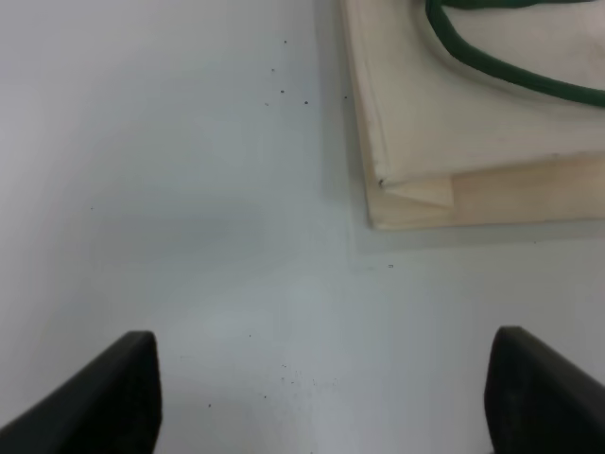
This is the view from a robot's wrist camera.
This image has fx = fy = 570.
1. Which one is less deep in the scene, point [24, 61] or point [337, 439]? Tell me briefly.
Of point [24, 61] and point [337, 439], the lower depth value goes to point [337, 439].
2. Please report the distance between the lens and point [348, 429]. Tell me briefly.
The distance between the lens and point [348, 429] is 13.7 inches.
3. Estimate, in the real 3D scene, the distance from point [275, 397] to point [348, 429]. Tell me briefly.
As the crow flies, point [275, 397] to point [348, 429] is 1.9 inches.
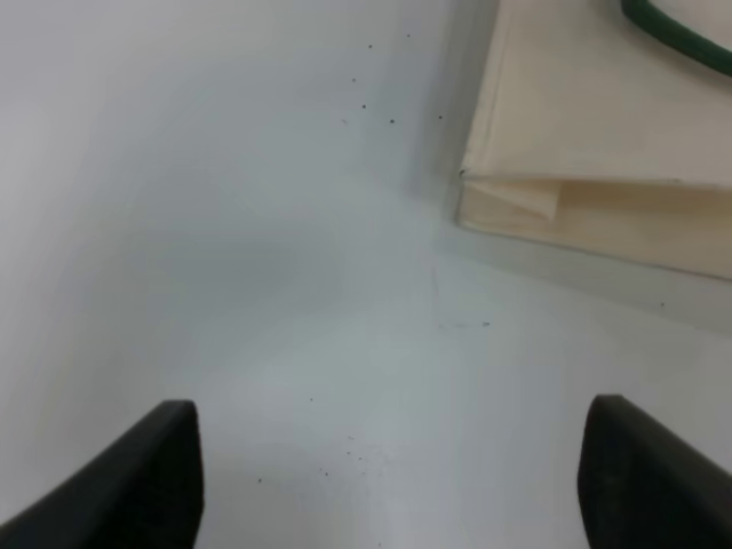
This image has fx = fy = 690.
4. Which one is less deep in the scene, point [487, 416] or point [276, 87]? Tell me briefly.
Of point [487, 416] and point [276, 87], the lower depth value goes to point [487, 416].
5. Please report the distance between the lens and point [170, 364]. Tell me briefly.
The distance between the lens and point [170, 364] is 14.5 inches.
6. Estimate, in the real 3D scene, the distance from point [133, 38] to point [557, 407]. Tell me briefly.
As the crow flies, point [133, 38] to point [557, 407] is 12.8 inches.
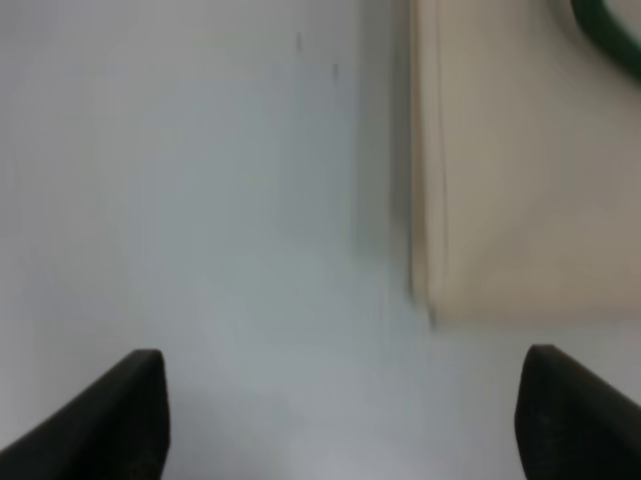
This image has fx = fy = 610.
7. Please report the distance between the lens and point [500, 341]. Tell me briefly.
The distance between the lens and point [500, 341] is 12.7 inches.
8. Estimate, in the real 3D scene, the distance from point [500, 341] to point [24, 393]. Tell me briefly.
As the crow flies, point [500, 341] to point [24, 393] is 10.1 inches.
